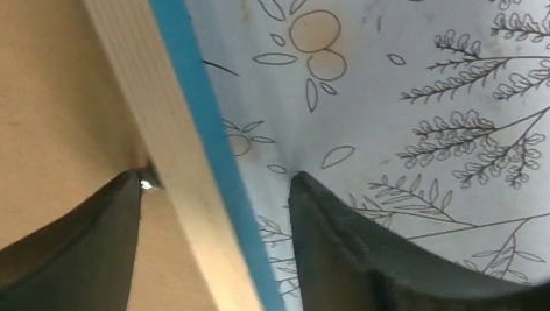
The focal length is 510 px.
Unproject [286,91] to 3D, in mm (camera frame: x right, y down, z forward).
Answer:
(3, -18, 138)

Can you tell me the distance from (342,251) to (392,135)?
6.1 cm

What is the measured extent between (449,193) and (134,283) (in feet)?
0.365

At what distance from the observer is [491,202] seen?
15.2 cm

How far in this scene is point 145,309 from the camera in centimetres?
19.0

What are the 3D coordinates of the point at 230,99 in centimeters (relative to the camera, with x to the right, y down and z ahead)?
(-1.3, -1.6, 14.1)

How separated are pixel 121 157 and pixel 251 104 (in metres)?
0.042

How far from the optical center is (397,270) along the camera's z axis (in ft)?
0.260

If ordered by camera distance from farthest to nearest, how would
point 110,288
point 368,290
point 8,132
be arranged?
point 8,132 → point 110,288 → point 368,290

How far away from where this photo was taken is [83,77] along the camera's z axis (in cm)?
13.2

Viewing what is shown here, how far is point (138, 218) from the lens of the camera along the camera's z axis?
0.456 ft

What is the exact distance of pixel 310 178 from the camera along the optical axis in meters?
0.137

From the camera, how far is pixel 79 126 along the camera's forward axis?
0.142 m

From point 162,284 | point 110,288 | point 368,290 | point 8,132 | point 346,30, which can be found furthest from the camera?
point 162,284

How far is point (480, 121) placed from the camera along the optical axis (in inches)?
5.39

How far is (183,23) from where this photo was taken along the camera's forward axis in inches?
4.92

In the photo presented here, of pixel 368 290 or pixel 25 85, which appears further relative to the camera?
pixel 25 85

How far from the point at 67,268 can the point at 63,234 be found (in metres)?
0.015

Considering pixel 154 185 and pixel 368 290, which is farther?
pixel 154 185

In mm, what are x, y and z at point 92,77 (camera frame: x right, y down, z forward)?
(-50, -21, 132)

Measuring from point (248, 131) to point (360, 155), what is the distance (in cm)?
3.2

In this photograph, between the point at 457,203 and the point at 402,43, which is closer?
the point at 402,43

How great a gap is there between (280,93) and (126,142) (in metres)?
0.047
